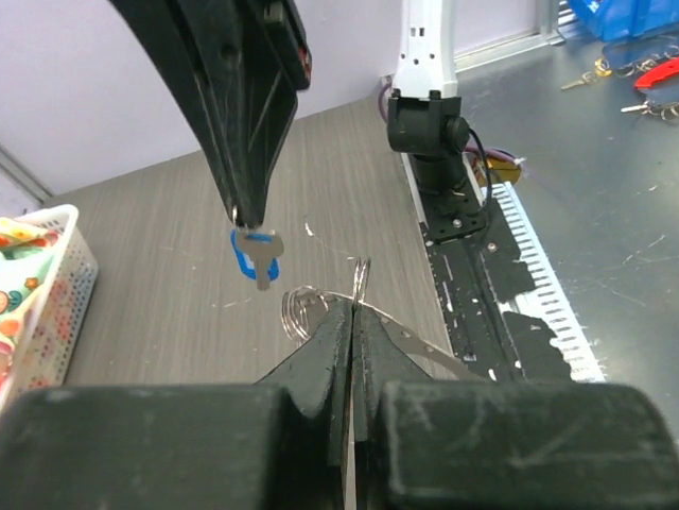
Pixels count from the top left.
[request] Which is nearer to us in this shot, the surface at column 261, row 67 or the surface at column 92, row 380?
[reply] surface at column 261, row 67
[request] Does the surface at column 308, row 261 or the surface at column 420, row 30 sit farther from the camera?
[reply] surface at column 308, row 261
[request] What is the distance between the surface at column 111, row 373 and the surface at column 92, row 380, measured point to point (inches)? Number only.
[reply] 1.1
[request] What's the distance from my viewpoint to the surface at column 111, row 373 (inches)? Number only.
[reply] 23.8
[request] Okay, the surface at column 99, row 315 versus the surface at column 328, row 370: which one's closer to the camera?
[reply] surface at column 328, row 370
